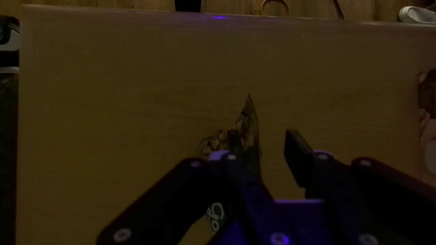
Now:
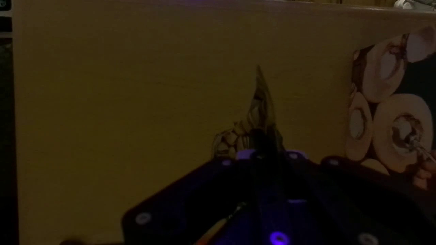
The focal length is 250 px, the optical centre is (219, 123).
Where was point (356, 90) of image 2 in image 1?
[429, 117]
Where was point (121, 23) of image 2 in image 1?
[153, 48]
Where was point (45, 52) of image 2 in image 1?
[60, 85]
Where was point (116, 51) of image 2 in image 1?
[148, 81]
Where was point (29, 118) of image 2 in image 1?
[36, 167]
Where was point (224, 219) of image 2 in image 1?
on the gripper
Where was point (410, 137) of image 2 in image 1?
out of view
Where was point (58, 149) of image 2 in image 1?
[72, 206]
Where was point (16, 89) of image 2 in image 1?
[22, 131]
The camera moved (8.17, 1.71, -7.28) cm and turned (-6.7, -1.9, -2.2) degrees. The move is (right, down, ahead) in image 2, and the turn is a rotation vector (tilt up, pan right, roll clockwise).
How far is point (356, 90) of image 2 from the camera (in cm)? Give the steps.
In image 1: (429, 117)
Lens distortion: small
Corrected for the turn = (429, 117) rotated by (6.7, 1.9, 2.2) degrees = (446, 96)
Shift in x = 446 - 356 = 90 px
Pixels from centre = 446 - 219 = 227 px
Depth = (focal length · move right - pixels from centre · move ahead) / shift = (250 · 8.17 - 227 · (-7.28)) / 90 = (2042.5 - (-1652.56)) / 90 = 3695.06 / 90 = 41.1 cm
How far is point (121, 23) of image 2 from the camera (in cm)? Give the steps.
In image 1: (153, 48)
Lens distortion: small
Corrected for the turn = (153, 48) rotated by (6.7, 1.9, 2.2) degrees = (163, 13)
Shift in x = 163 - 121 = 42 px
Pixels from centre = 163 - 219 = -56 px
Depth = (focal length · move right - pixels from centre · move ahead) / shift = (250 · 8.17 - (-56) · (-7.28)) / 42 = (2042.5 - 407.68) / 42 = 1634.82 / 42 = 38.9 cm
